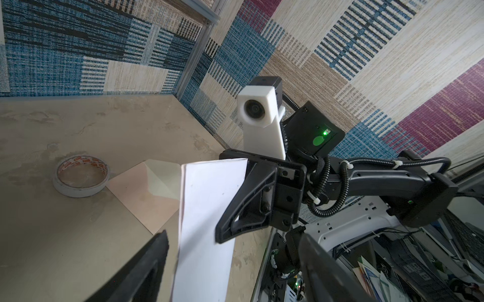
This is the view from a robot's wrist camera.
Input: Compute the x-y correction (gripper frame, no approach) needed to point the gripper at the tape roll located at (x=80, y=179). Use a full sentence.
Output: To line the gripper up with the tape roll located at (x=80, y=179) in its own frame, it should move 12.9 inches left and 5.5 inches down.
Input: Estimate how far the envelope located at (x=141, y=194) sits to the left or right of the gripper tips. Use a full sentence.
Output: Measured sideways from the fingers, the position of the envelope located at (x=141, y=194) is 8.8 inches left.
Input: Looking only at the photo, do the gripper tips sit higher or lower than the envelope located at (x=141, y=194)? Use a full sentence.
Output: The gripper tips are lower in the photo.
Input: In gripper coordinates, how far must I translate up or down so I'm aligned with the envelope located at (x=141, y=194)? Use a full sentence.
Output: In the end effector's frame, the vertical correction needed to align with the envelope located at (x=141, y=194) is 8.1 inches down.
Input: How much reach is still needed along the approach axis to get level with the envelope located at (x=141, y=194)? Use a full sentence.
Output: The gripper's remaining advance to be level with the envelope located at (x=141, y=194) is 10.6 inches.
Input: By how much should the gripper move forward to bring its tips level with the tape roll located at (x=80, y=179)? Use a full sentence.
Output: To be level with the tape roll located at (x=80, y=179), the gripper must still advance 9.5 inches.
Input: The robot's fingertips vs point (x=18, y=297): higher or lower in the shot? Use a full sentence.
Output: The robot's fingertips are higher in the shot.
